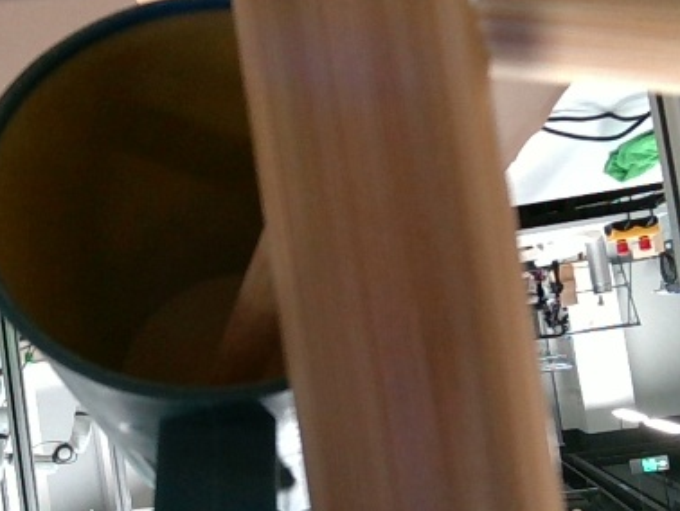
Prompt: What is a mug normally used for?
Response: Holding drinks

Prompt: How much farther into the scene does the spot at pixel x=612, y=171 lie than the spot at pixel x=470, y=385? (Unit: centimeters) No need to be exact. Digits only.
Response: 123

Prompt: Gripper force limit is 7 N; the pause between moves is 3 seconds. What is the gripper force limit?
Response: 7 N

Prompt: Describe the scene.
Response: A mug with a dark rim and a brownish interior fills the left side, partly hidden by a thick wooden bar close to the camera. Another wooden piece sticks out at the top right. Behind them is a bright indoor workspace with equipment, cables and a lit green sign.

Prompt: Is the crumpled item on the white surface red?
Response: No, the crumpled item on the white surface is green.

